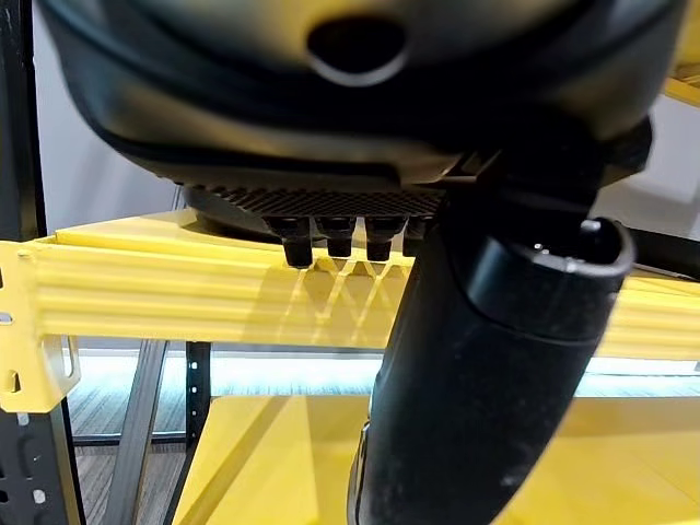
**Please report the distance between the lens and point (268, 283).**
About 7.3 in from the camera.

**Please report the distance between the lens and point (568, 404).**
About 2.7 in from the camera.

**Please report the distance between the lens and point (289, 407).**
About 25.8 in from the camera.

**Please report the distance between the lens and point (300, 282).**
About 7.5 in from the camera.

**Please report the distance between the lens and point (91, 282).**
About 6.6 in from the camera.

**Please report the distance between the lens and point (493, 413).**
About 2.7 in from the camera.

